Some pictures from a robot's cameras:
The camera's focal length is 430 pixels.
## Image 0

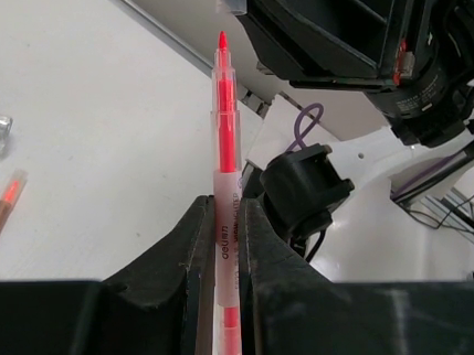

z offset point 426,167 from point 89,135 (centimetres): 23.6
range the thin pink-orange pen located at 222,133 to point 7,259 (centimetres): 31.0
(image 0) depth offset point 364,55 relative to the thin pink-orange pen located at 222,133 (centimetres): 2.3
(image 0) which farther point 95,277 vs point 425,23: point 95,277
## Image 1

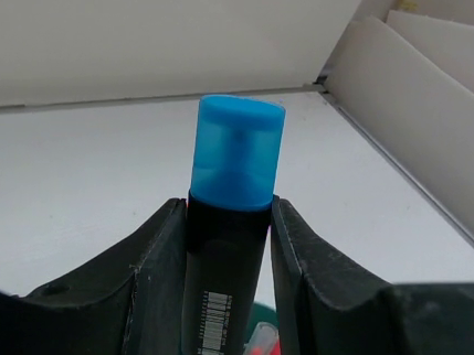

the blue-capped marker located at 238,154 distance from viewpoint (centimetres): 12.3
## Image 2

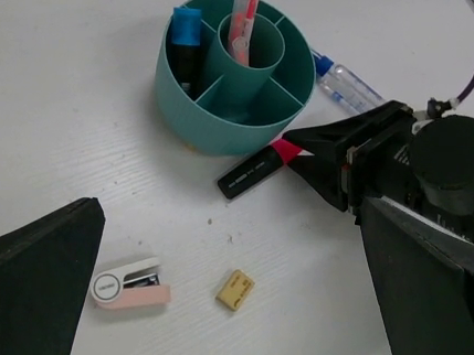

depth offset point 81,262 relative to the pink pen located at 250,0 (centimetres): -23.1
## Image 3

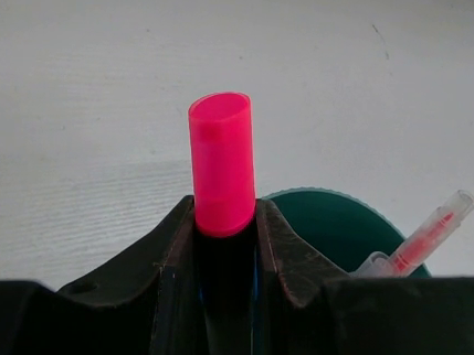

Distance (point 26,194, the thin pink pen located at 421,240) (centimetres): 20.1
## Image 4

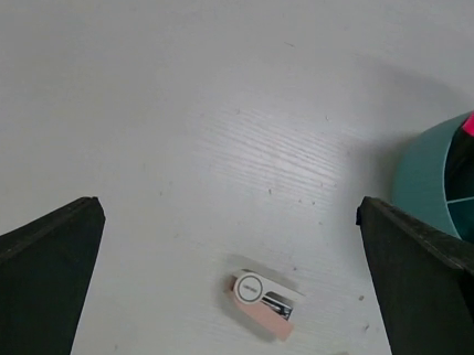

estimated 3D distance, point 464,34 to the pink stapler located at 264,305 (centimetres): 37.0
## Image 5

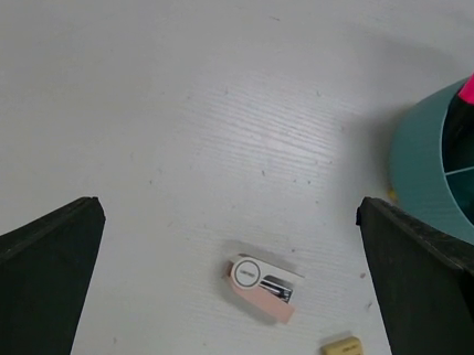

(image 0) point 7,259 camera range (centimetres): 37.7
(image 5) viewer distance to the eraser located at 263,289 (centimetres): 34.9
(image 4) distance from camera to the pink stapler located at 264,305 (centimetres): 35.6
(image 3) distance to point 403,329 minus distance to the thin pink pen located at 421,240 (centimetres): -12.4
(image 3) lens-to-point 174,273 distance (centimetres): 9.3
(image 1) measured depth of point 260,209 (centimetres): 13.0
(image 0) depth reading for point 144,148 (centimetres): 52.8
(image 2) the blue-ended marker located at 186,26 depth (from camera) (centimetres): 38.2
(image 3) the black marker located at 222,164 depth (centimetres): 10.6
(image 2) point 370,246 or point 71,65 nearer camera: point 370,246
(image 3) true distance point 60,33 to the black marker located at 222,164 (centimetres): 22.5
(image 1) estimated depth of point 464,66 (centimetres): 67.1
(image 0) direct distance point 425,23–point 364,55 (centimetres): 4.4
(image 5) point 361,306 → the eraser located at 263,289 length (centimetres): 10.3
